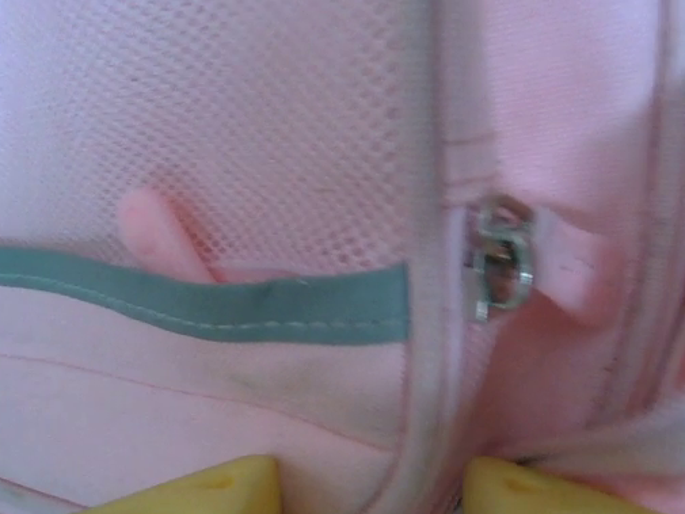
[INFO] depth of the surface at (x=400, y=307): 8cm
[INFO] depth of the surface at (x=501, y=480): 8cm
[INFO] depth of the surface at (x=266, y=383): 9cm
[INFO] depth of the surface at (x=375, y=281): 8cm
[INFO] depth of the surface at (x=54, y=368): 11cm
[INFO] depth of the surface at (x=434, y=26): 7cm
